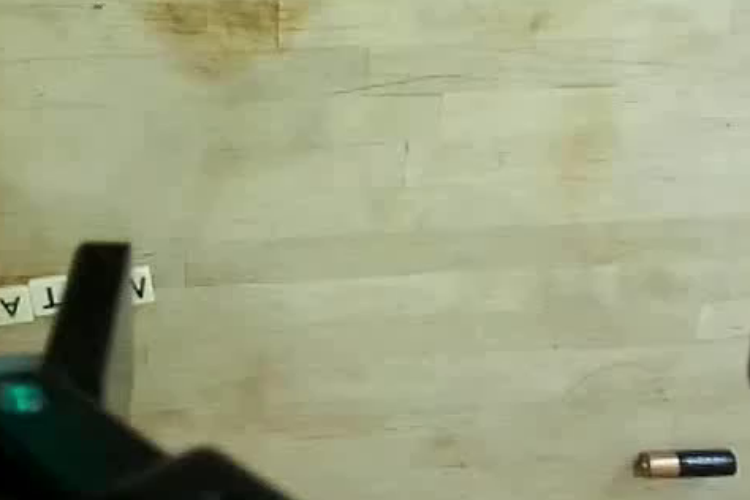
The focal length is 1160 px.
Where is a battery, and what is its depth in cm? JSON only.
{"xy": [685, 464], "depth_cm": 61.4}
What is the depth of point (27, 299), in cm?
54.5
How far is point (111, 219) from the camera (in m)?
0.535
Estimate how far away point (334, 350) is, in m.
0.575
